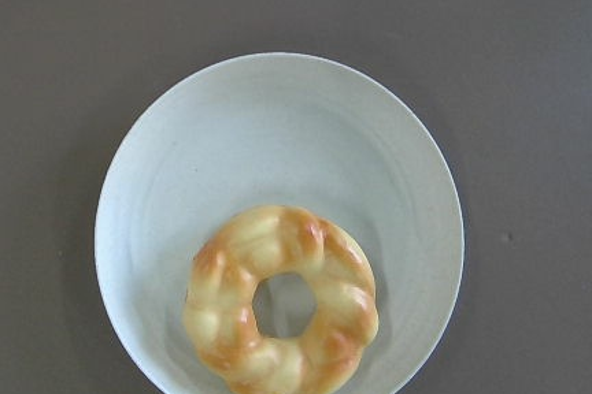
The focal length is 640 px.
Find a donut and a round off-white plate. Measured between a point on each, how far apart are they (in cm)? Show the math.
Donut: at (280, 307), depth ~ 35.7 cm
Round off-white plate: at (250, 133), depth ~ 37.1 cm
Offset in the image plane ~ 9.8 cm
Depth offset = 37.1 - 35.7 = 1.4 cm
Straight-line distance = sqrt(offset in the image plane**2 + depth offset**2) = sqrt(9.8**2 + 1.4**2) = 9.9 cm
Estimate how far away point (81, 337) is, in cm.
35.2
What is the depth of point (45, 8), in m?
0.372
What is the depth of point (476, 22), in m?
0.392
